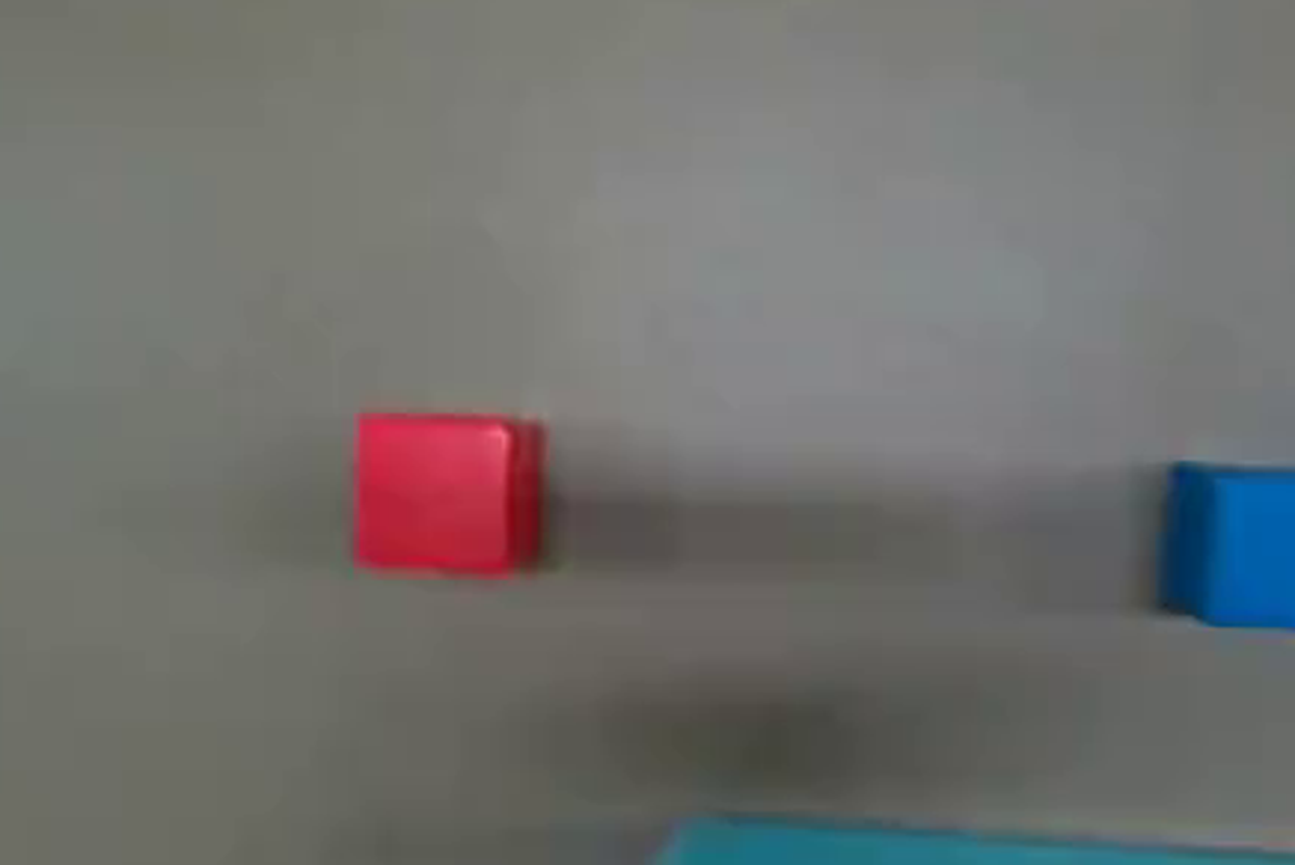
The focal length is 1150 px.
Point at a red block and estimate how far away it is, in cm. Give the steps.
Location: (447, 480)
Endpoints: (445, 570), (451, 416)
Size in the image = √((451 − 445)² + (570 − 416)²) = 154 px
Real size ≈ 4.8 cm
Depth = focal length × real size ÷ size in the image = 1150 × 4.8 ÷ 154 = 35.8 cm
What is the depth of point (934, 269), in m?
0.394
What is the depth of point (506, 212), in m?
0.390
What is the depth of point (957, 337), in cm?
39.7
